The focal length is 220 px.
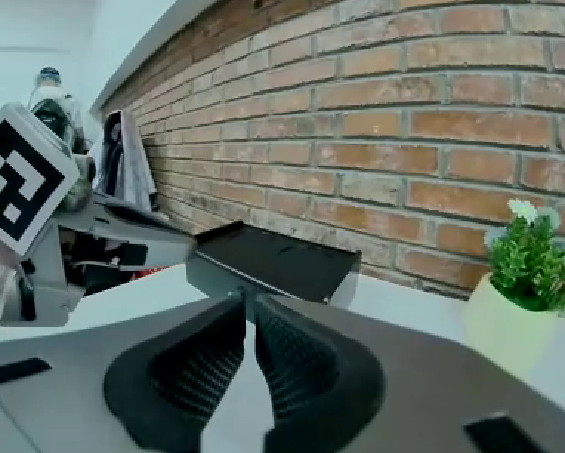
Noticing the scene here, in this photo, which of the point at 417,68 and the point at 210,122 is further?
the point at 210,122

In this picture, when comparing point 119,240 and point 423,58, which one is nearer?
point 119,240

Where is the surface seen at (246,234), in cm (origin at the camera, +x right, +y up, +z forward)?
(-6.7, -1.6, 41.8)

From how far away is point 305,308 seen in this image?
10.1 cm

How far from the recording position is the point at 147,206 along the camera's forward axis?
965mm

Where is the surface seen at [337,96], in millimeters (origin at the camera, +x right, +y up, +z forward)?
(116, 248, 390)

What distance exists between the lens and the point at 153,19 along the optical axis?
491 millimetres

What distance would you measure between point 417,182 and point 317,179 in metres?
0.197

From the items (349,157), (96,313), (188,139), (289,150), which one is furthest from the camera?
(188,139)

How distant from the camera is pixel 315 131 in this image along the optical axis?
1.442ft

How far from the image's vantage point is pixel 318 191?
0.473 metres

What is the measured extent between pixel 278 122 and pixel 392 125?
0.256 meters

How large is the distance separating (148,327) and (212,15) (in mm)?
870

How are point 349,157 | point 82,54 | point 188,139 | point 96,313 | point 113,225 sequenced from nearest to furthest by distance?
point 113,225 < point 96,313 < point 349,157 < point 188,139 < point 82,54

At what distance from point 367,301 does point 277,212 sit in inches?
11.39

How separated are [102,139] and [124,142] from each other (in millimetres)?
115

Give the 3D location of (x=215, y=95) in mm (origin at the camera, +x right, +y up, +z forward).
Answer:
(-205, 406, 596)

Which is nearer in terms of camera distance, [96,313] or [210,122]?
[96,313]

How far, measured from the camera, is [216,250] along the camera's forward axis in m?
0.350

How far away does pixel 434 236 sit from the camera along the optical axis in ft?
1.185

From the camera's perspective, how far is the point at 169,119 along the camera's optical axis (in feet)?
2.618

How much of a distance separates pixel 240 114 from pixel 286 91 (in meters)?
0.159

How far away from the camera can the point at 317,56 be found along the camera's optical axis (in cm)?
38.6
